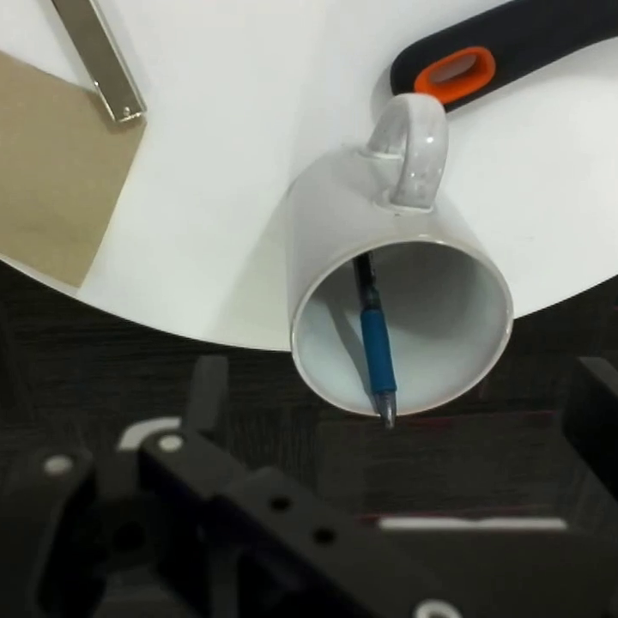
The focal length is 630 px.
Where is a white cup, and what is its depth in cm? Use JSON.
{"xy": [360, 207], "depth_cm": 25.2}
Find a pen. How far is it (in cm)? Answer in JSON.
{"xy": [372, 320], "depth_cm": 26.7}
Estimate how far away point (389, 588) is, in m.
0.073
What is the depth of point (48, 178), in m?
0.335
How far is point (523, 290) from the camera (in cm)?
40.3
